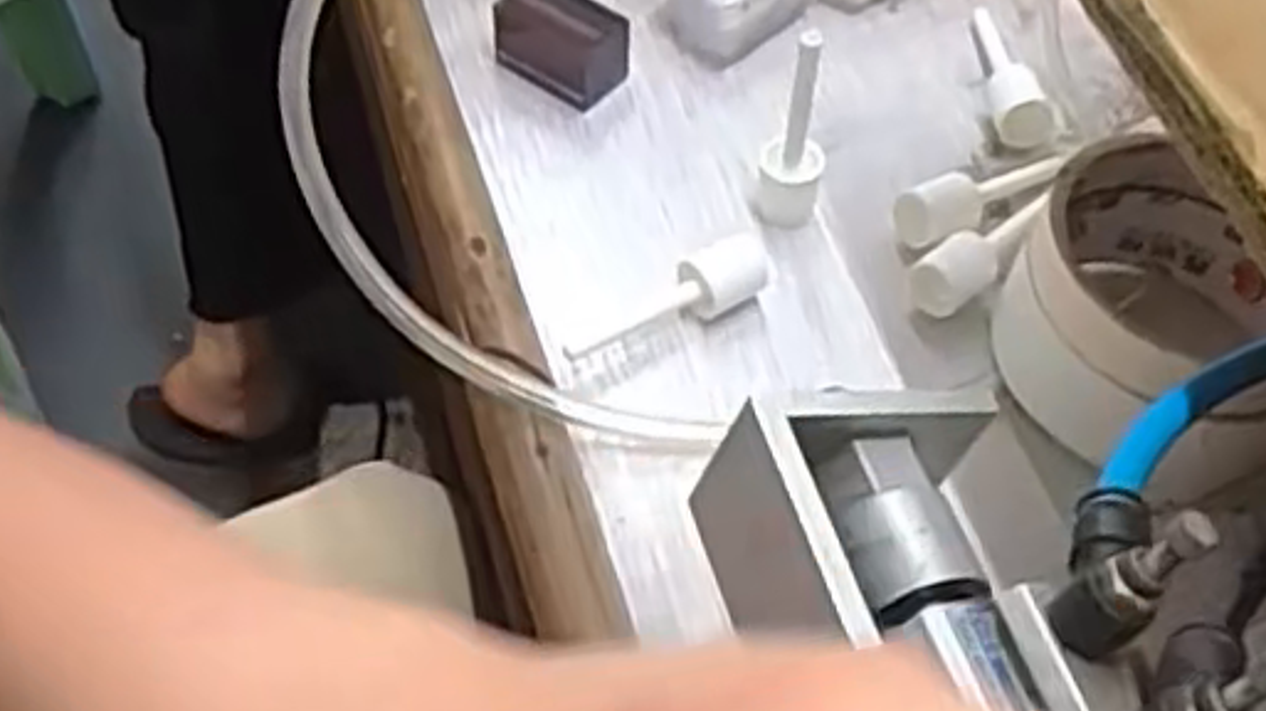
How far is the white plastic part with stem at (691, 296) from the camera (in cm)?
41.5
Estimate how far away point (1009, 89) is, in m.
0.47
